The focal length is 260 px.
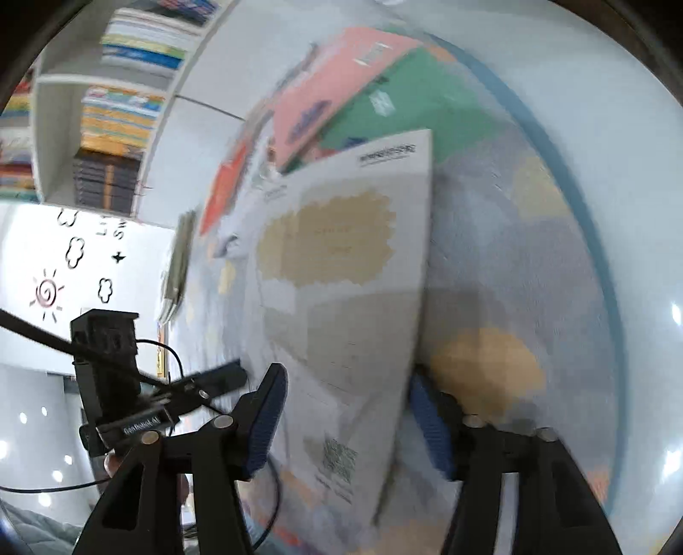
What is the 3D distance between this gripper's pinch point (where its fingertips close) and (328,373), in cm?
3.3

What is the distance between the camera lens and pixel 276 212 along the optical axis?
0.23 metres

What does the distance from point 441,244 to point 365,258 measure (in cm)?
4.7

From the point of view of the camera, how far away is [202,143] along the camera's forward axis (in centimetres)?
45.2

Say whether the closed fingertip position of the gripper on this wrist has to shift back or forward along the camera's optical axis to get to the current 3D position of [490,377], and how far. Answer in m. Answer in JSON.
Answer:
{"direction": "back", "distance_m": 0.034}

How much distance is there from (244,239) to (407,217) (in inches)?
8.14

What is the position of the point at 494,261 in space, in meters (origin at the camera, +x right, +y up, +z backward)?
(0.065, 0.016, -0.100)

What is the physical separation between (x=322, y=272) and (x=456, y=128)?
124 mm

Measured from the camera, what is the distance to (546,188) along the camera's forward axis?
83 mm

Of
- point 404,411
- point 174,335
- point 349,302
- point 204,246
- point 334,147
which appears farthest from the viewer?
point 174,335

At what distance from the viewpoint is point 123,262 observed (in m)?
1.36

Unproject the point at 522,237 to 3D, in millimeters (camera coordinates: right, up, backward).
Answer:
(76, 26, -91)

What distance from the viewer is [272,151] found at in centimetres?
27.2

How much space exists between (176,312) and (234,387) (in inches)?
16.62

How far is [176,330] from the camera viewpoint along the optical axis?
501 millimetres

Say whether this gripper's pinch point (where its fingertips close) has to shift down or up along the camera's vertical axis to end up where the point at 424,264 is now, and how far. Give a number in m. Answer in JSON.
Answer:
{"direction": "up", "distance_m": 0.053}

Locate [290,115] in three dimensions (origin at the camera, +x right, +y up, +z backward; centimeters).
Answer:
(-6.5, 22.6, -26.0)

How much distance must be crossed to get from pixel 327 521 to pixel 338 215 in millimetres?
224

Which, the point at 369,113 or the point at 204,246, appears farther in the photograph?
the point at 204,246

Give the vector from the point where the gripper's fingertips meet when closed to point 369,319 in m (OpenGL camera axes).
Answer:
(0.013, 0.025, -0.014)

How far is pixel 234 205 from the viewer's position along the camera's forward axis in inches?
12.85

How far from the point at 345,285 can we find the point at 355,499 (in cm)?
13.8

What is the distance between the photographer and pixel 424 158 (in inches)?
5.04

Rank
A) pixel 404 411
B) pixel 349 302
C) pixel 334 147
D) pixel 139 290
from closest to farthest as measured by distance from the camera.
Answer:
pixel 404 411
pixel 349 302
pixel 334 147
pixel 139 290

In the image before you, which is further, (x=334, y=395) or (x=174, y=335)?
(x=174, y=335)

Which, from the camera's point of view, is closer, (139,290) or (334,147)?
(334,147)

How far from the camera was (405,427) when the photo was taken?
119 mm
